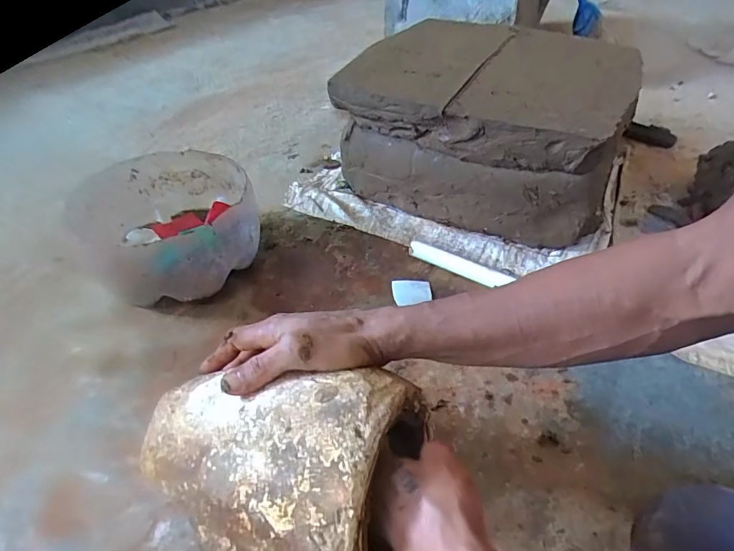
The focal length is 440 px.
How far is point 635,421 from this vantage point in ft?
1.58

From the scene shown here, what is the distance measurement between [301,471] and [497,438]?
26.8cm

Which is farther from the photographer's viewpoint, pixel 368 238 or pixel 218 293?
pixel 368 238

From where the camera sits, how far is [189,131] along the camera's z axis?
1049mm

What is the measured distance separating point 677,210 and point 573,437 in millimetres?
477

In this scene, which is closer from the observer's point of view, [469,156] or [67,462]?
[67,462]

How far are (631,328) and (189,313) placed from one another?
1.696 feet

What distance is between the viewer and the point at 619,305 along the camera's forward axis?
314 millimetres

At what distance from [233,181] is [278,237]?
0.11 meters

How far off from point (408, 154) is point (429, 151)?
0.154 ft

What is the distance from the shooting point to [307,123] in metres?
1.09

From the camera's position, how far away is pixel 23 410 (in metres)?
0.51

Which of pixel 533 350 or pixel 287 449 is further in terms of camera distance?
pixel 533 350

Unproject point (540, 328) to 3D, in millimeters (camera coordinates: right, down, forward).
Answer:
(127, 39, 326)

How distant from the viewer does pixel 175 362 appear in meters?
0.56

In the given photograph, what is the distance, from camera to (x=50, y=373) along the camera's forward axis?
549 millimetres

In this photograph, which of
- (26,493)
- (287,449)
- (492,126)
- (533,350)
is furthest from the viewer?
(492,126)

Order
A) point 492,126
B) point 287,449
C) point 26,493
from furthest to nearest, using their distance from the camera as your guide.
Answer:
point 492,126, point 26,493, point 287,449

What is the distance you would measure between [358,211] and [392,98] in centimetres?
20.1

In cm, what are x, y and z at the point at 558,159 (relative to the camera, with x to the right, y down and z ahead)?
(24.5, -14.8, 56.8)

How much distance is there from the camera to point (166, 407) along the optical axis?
0.38 m

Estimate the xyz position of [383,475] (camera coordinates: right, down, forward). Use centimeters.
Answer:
(1.1, 13.4, 29.9)

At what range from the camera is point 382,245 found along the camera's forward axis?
2.320 feet
